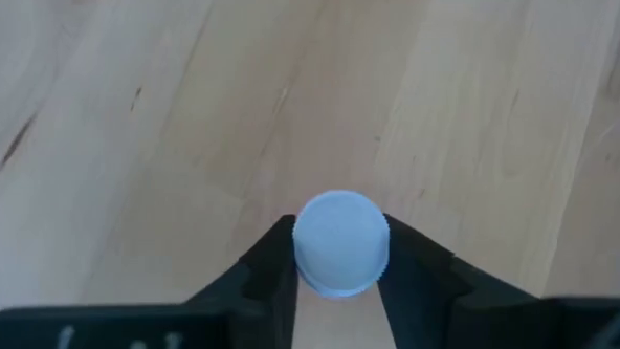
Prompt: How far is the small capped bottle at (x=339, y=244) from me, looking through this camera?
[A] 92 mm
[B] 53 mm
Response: A

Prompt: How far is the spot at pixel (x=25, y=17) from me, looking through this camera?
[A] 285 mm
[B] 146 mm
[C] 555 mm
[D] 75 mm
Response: B

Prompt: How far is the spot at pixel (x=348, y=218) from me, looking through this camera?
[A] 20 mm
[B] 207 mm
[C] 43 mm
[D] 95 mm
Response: D

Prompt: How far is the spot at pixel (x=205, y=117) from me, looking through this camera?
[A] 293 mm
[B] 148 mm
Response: B

